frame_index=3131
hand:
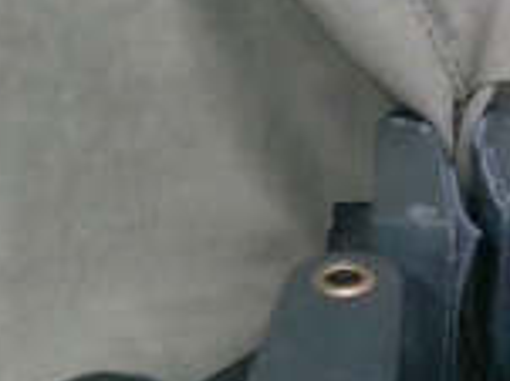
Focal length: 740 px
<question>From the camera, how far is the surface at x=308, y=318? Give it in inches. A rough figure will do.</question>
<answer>around 3 inches</answer>
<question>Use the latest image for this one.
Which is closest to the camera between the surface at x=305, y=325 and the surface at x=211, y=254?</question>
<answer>the surface at x=305, y=325</answer>
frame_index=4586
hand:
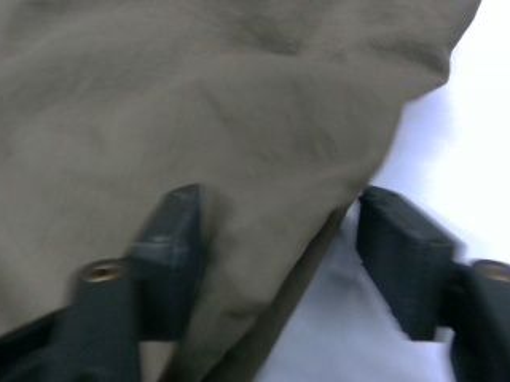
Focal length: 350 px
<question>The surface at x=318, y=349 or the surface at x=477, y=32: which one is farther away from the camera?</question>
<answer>the surface at x=477, y=32</answer>
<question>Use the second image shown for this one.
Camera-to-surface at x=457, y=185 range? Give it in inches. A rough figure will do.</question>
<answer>around 5 inches</answer>
